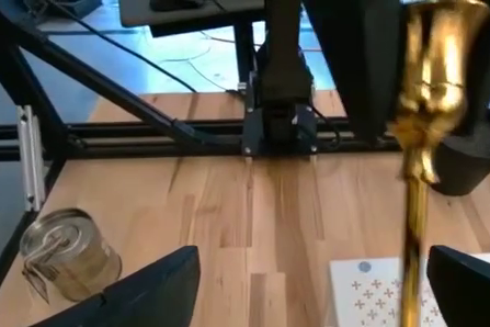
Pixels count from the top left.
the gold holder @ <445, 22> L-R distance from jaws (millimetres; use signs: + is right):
29
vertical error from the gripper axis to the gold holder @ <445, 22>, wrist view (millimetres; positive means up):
66
